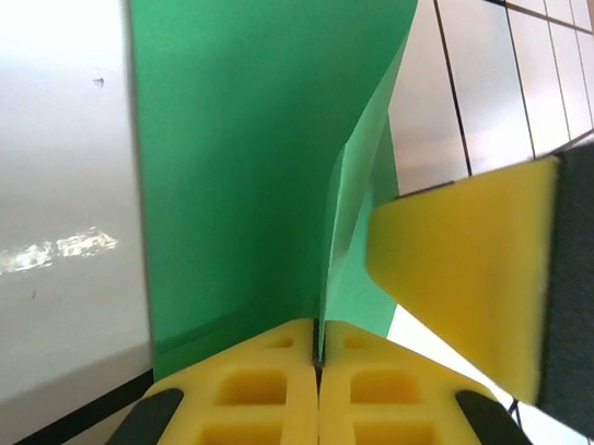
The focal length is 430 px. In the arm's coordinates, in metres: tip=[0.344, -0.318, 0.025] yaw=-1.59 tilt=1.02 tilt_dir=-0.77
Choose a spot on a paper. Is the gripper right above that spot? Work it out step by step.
Paper: at (239, 139)
Going straight down, the gripper lands at: (319, 342)
Offset right in the picture ≈ -0.014 m
Offset up in the picture ≈ 0.046 m
Picture right, in the arm's axes = (cos(yaw), sin(yaw)) = (cos(-1.59), sin(-1.59)) = (-0.019, -1.000)
Picture up, in the arm's axes = (-sin(yaw), cos(yaw)) = (1.000, -0.019)
Move = offset right × picture right + offset up × picture up = -0.014 × (-0.019, -1.000) + 0.046 × (1.000, -0.019) = (0.046, 0.013) m
Goal = tip + move = (0.344, -0.318) + (0.046, 0.013) = (0.390, -0.305) m
Distance to move = √(0.046² + 0.013²) = 0.048 m
Lined up (within 0.02 m)? 0.048 ≥ 0.02, so no
